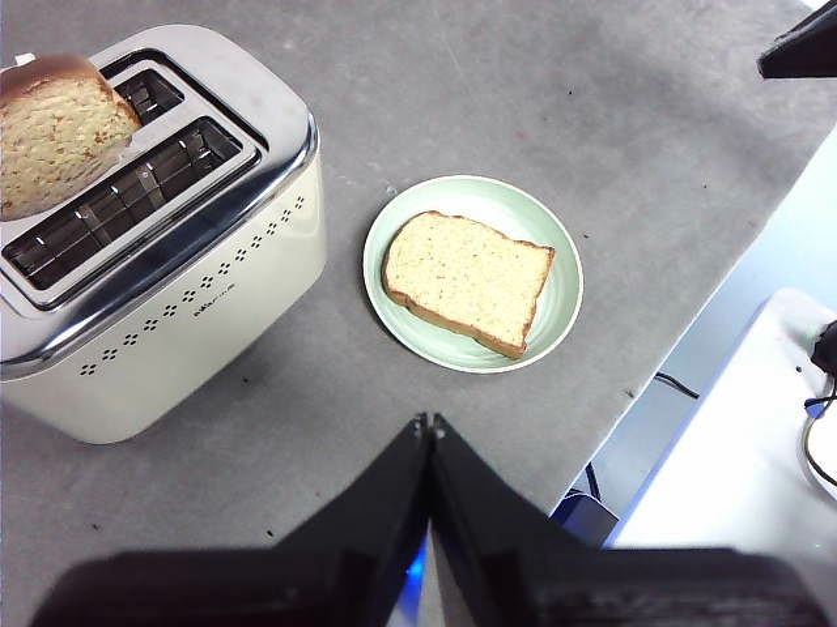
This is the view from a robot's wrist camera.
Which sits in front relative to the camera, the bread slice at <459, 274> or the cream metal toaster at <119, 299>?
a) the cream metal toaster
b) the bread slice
a
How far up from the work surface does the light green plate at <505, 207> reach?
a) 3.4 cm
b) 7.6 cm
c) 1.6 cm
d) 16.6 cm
c
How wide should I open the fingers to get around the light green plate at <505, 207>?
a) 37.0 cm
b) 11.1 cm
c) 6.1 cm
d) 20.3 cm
d
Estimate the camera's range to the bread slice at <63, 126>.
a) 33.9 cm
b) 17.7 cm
a
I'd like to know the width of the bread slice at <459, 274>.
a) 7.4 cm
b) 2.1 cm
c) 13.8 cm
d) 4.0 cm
c
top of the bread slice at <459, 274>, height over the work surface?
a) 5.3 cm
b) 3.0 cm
b
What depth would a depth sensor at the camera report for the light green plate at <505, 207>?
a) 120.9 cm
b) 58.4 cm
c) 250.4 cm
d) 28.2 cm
b
